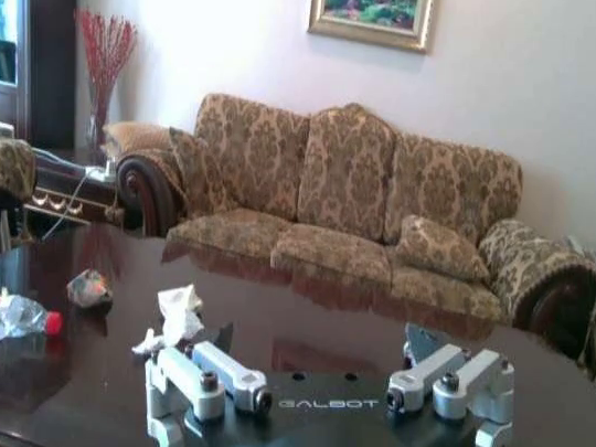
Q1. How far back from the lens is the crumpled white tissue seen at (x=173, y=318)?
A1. Estimated at 79.7 cm.

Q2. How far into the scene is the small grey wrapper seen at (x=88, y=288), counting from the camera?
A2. About 81.9 cm from the camera.

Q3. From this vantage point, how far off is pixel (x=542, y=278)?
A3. Close to 145.0 cm.

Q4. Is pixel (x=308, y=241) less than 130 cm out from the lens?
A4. no

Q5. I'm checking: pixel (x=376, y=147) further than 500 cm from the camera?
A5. no

